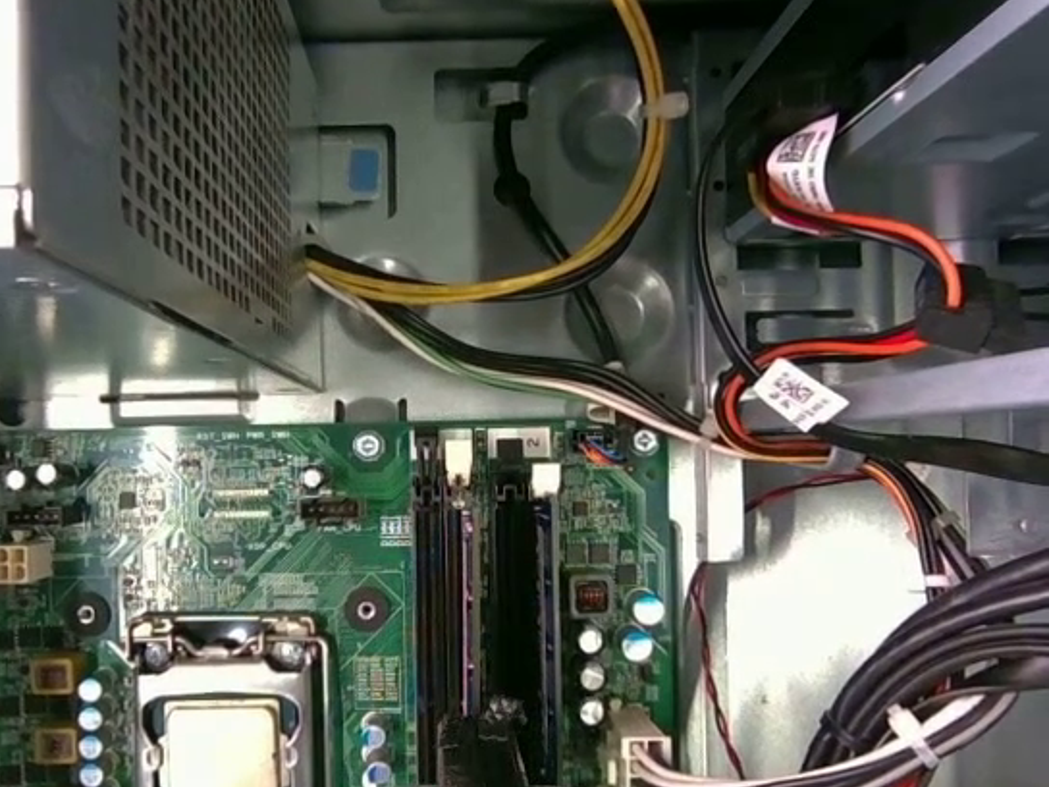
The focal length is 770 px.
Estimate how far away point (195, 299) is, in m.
0.105
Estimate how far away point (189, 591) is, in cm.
20.3
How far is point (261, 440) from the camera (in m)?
0.204
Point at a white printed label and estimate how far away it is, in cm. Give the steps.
Location: (785, 386)
Endpoints: (763, 374), (829, 418)
Span in the image = √((829 − 763)² + (418 − 374)²) = 79 px
Actual span ≈ 1.3 cm
Depth = focal length × actual span ÷ span in the image = 770 × 1.3 ÷ 79 = 12.7 cm
